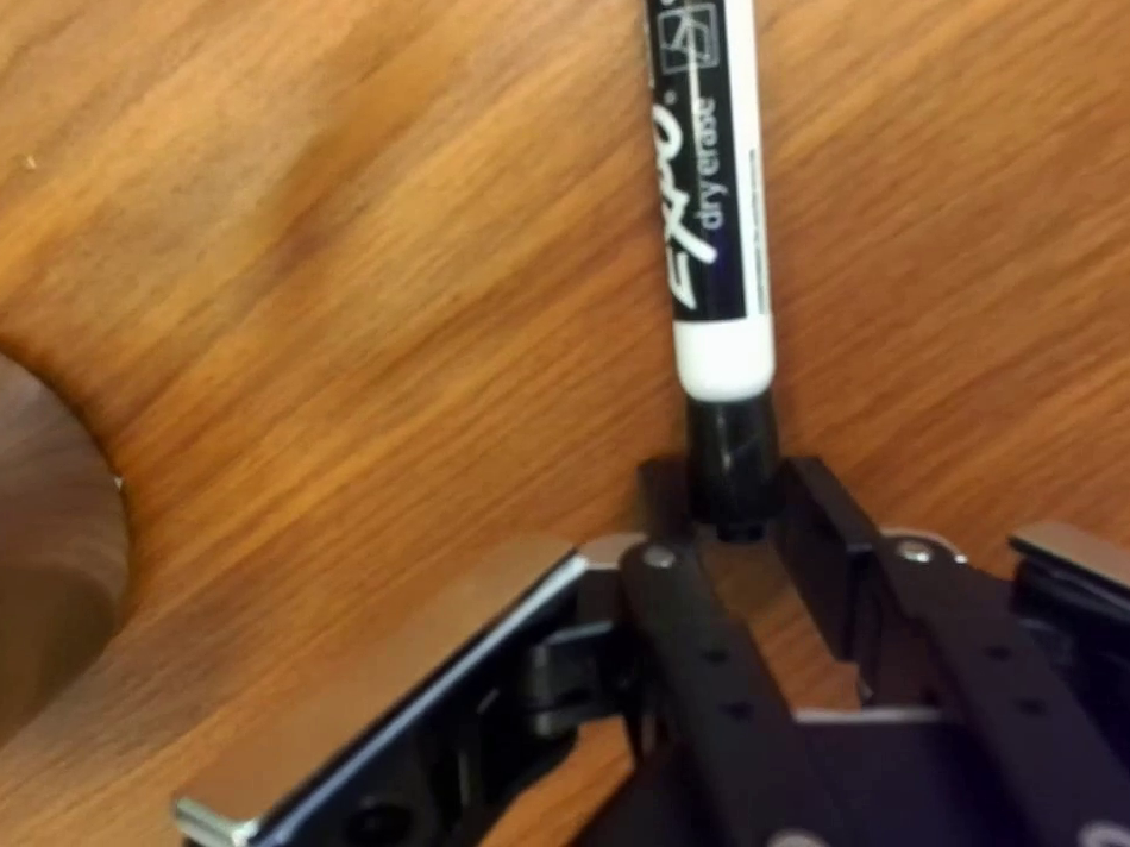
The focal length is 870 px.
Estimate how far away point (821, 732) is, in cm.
9.1
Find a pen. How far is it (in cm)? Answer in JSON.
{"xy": [720, 462], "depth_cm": 16.1}
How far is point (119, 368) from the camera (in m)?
0.179
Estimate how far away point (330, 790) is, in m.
0.085
